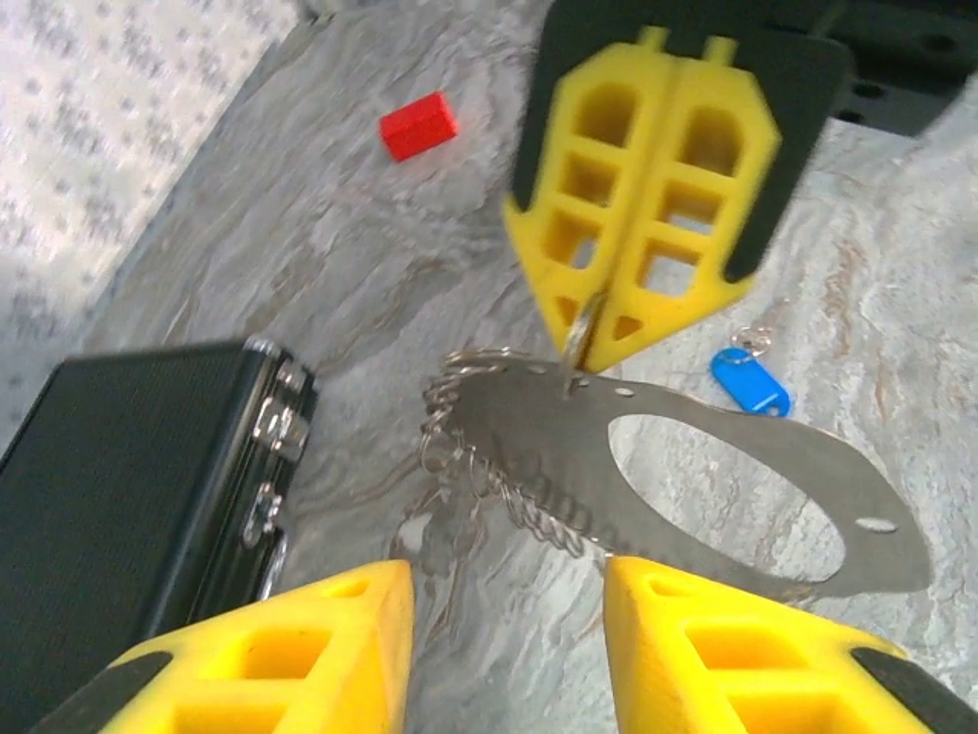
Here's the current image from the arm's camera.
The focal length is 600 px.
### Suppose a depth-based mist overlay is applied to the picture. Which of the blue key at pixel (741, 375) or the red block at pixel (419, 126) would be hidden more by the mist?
the red block

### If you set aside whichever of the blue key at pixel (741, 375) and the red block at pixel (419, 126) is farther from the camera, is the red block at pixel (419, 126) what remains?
no

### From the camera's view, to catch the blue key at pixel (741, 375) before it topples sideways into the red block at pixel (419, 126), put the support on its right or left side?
left

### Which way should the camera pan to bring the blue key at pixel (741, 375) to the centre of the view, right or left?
right

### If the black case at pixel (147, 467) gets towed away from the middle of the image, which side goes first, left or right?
left

